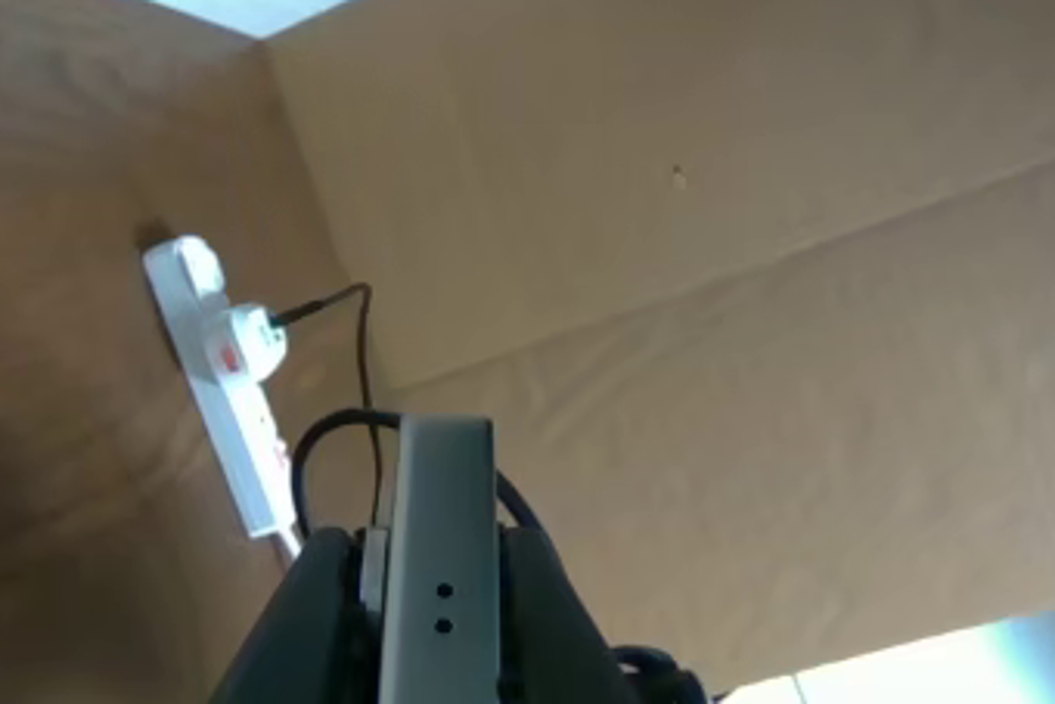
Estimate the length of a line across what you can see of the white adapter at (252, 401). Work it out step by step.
Actual span ≈ 19.1 cm
Opposite edges: (187, 237), (291, 496)
Span in pixels = √((291 - 187)² + (496 - 237)²) = 279 px
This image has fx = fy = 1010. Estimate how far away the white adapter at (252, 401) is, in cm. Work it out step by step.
Depth = focal length × actual span / span in pixels = 1010 × 19.1 / 279 = 69.1 cm
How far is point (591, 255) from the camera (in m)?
1.019
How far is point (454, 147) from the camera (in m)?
1.049
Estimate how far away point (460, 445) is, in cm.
9.5
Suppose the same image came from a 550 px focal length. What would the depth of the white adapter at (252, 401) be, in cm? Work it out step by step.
Depth = focal length × actual span / span in pixels = 550 × 19.1 / 279 = 37.7 cm
